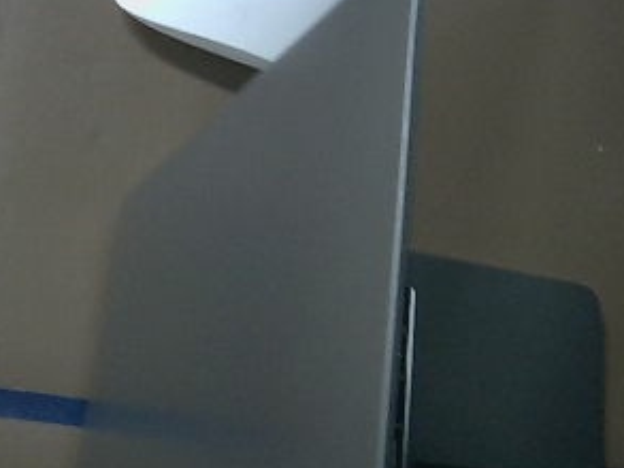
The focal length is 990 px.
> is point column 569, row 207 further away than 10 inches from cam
yes
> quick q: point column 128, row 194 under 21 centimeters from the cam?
no
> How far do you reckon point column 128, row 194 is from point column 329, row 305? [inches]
7.4 inches or so.
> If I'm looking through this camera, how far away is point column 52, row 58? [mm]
Close to 372 millimeters.
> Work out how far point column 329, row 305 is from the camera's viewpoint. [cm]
I'd estimate 18.6 centimeters.
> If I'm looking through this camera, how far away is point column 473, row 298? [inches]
Estimated at 16.4 inches.
